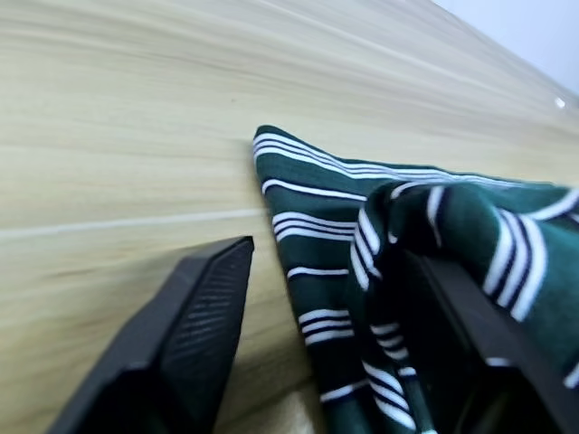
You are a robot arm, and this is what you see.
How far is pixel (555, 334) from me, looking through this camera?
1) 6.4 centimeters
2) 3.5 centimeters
1

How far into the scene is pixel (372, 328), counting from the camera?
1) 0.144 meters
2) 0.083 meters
2

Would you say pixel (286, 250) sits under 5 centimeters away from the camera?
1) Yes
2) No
2

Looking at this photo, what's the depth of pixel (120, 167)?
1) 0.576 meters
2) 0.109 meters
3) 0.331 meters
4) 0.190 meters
2

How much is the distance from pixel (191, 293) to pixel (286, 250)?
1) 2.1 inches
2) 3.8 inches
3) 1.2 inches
1

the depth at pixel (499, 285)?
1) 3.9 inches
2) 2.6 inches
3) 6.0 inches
2

